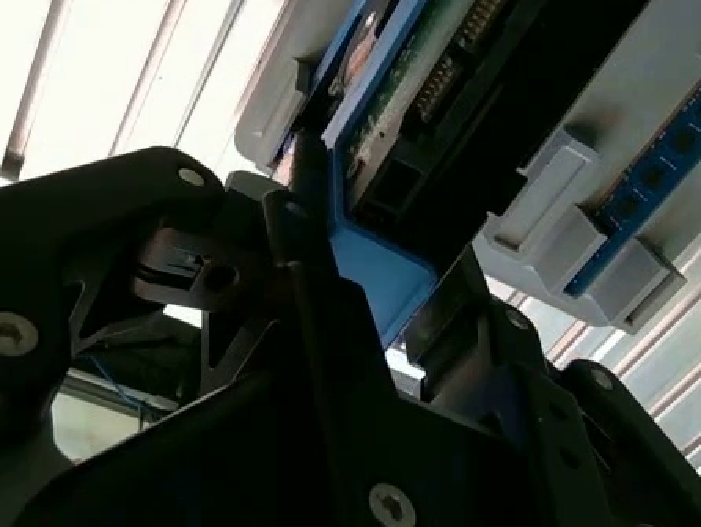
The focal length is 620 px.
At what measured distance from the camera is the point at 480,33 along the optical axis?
9.6 centimetres

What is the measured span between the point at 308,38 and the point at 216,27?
37 millimetres

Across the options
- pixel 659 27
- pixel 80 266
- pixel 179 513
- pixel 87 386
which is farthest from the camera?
pixel 87 386

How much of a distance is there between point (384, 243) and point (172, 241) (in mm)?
36

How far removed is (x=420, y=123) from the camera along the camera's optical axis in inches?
4.06

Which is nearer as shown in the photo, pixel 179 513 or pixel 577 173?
pixel 179 513

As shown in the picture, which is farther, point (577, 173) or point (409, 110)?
point (577, 173)

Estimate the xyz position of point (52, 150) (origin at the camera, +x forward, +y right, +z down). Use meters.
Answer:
(0.261, -0.129, -0.049)

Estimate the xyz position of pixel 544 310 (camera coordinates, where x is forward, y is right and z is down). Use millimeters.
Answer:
(317, 97, 24)

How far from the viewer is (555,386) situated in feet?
0.325

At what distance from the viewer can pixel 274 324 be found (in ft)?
0.296

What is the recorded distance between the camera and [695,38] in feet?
0.802

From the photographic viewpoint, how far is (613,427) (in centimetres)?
10.8

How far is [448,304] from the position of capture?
0.126 meters

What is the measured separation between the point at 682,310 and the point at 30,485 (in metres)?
0.327

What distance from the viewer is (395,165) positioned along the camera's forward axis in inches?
4.16

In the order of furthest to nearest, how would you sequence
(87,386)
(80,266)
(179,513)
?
(87,386), (80,266), (179,513)

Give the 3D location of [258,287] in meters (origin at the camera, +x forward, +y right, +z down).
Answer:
(0.107, -0.016, 0.004)

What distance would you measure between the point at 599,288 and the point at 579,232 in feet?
0.136

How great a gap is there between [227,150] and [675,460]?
0.687 feet

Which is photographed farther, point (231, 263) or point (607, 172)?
point (607, 172)

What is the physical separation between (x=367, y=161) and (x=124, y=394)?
43.80 inches

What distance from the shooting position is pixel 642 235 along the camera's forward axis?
0.953ft
